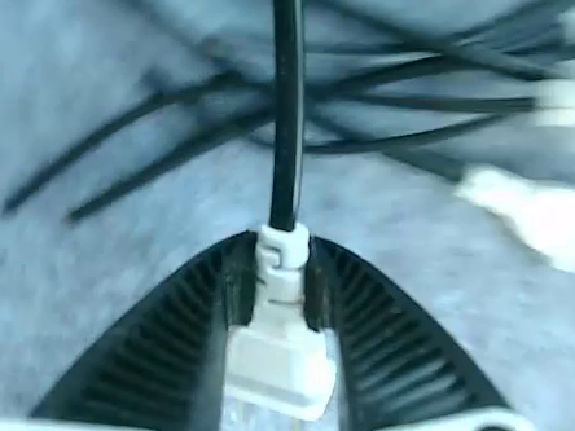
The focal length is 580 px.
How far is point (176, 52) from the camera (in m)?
0.14
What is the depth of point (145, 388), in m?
0.08
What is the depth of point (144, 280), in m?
0.15
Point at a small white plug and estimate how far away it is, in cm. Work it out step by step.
Pixel: (562, 221)
Endpoints: (541, 252), (563, 183)
Size in the image = √((563 − 541)² + (252 − 183)²) = 72 px
Actual size ≈ 2.0 cm
Depth = focal length × actual size ÷ size in the image = 580 × 2.0 ÷ 72 = 16.1 cm
